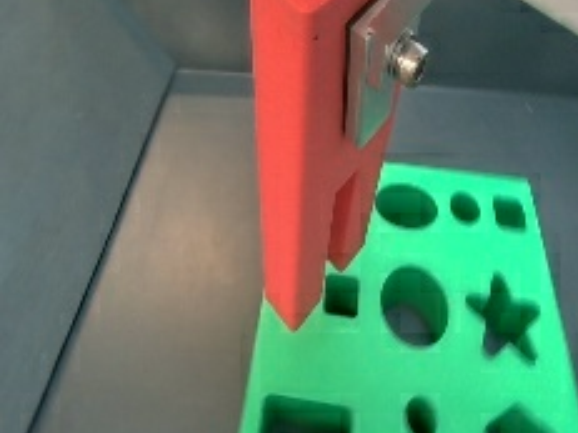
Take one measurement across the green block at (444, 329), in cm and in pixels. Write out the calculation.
Real size ≈ 22.7 cm
Edge pixels: (258, 329), (561, 329)
Size in the image = 561 - 258 = 303 px
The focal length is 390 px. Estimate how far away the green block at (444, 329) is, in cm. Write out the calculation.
Depth = focal length × real size / size in the image = 390 × 22.7 / 303 = 29.2 cm
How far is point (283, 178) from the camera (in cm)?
14.4
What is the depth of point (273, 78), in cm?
11.9
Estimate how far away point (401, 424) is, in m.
0.26
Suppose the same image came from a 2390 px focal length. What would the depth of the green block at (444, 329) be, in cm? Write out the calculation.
Depth = focal length × real size / size in the image = 2390 × 22.7 / 303 = 179.1 cm
